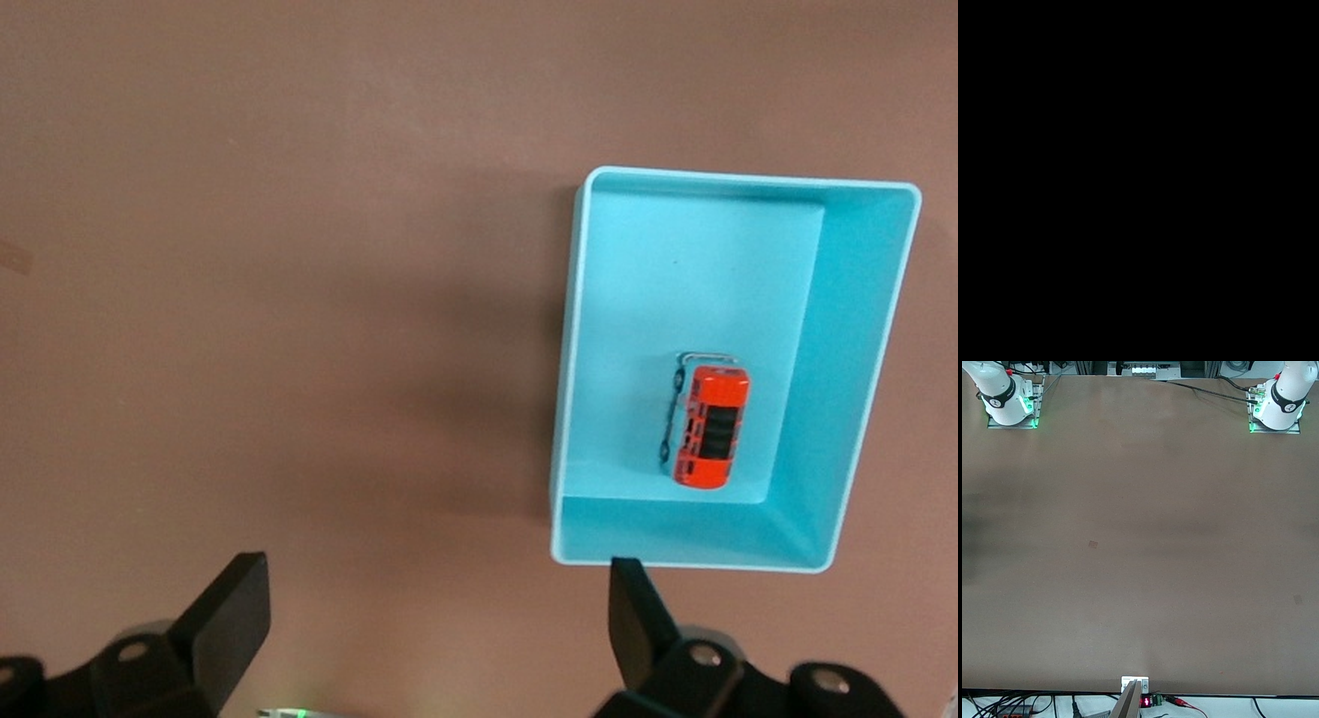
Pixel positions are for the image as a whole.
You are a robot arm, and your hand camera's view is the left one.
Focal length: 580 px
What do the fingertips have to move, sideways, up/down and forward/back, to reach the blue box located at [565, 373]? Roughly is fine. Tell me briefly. 0.08 m right, 0.01 m up and 0.31 m forward.
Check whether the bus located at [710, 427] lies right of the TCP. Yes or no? Yes.
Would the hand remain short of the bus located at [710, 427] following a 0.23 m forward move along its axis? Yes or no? Yes.
